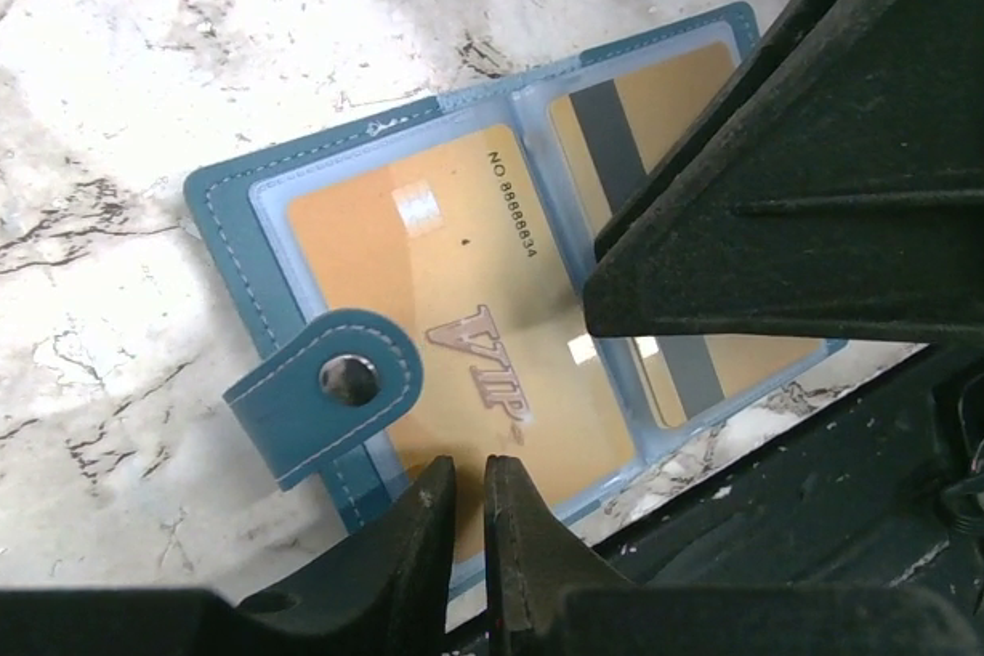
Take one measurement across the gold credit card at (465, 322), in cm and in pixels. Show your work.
True size: about 8.3 cm
Edges: (393, 162), (544, 498)
Size in the image = sqrt((544 - 393)^2 + (498 - 162)^2) = 368 px
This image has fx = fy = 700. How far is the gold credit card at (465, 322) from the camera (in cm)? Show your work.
Depth = focal length * true size / size in the image = 700 * 8.3 / 368 = 15.8 cm
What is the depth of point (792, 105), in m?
0.11
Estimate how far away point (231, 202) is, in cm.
13.3
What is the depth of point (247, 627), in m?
0.04
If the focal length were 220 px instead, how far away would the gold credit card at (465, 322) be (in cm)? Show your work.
Depth = focal length * true size / size in the image = 220 * 8.3 / 368 = 5.0 cm
